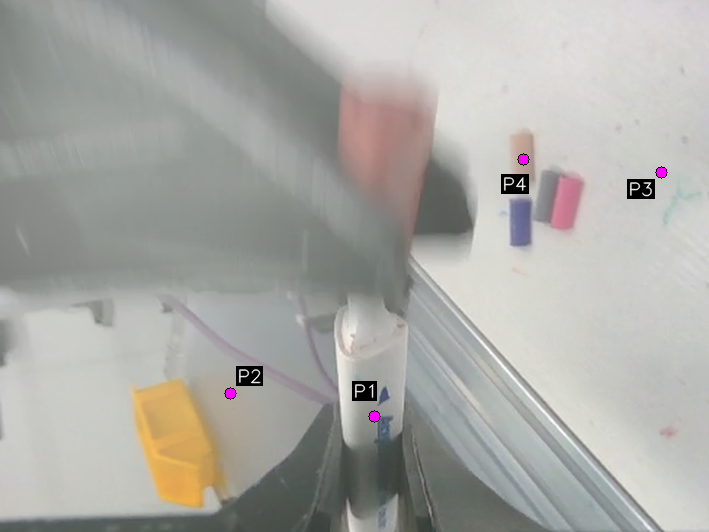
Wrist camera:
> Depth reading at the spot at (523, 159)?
0.357 meters.
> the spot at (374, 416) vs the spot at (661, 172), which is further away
The spot at (661, 172).
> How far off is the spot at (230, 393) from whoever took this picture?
0.787 meters.
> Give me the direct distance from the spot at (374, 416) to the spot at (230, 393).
0.717 meters.
